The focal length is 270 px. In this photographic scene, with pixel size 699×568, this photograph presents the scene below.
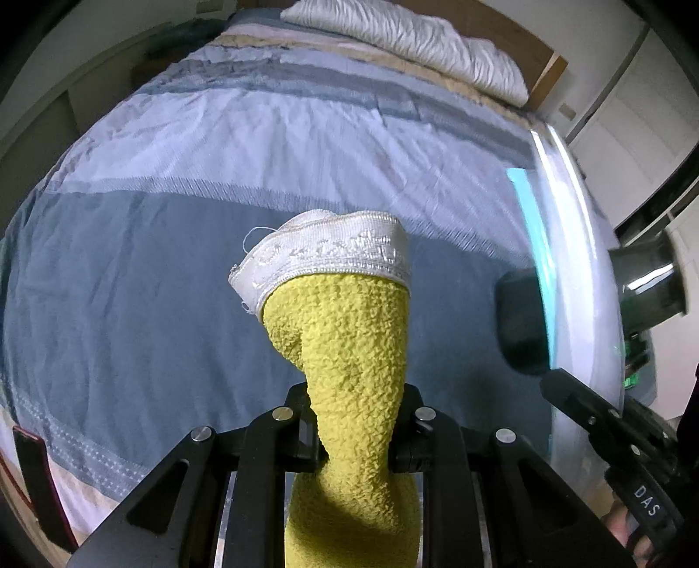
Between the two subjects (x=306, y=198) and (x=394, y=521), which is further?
(x=306, y=198)

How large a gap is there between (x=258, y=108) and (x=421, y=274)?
397 mm

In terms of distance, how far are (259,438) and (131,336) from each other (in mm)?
209

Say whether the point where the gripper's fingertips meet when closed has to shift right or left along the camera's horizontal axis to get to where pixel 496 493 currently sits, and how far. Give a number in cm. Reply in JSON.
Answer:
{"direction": "right", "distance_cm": 3.9}

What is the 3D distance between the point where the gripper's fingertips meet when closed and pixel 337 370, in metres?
0.057

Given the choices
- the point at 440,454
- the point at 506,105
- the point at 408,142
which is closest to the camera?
the point at 440,454

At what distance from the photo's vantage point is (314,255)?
83mm

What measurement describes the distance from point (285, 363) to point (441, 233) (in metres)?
0.250

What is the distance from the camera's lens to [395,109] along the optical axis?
493 mm

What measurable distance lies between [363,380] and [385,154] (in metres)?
0.401

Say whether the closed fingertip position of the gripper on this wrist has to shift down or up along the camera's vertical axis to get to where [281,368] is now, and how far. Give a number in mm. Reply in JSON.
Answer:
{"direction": "down", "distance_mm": 26}

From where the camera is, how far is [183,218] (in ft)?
0.810

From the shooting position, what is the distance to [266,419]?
76mm

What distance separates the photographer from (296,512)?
0.069 m

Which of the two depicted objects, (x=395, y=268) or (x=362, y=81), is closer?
(x=395, y=268)

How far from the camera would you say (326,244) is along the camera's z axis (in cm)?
8.4

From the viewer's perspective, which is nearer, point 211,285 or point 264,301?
point 264,301

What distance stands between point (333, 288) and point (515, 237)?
0.425 m

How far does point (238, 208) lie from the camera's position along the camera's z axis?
0.890 ft

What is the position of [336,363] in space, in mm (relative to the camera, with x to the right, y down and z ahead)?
(-4, 19, 76)

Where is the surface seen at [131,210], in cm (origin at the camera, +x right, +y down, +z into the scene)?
(-26.2, -10.1, 23.1)

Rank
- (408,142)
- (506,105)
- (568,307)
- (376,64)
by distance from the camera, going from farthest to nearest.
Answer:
(506,105), (376,64), (408,142), (568,307)

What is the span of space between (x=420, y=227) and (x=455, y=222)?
0.067 metres

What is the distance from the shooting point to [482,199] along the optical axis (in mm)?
407

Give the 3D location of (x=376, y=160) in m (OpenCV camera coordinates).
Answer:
(0.038, -0.202, 0.371)

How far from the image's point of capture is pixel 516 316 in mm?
273

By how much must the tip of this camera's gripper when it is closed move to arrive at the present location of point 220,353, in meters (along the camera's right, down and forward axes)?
(-0.110, 0.014, 0.076)
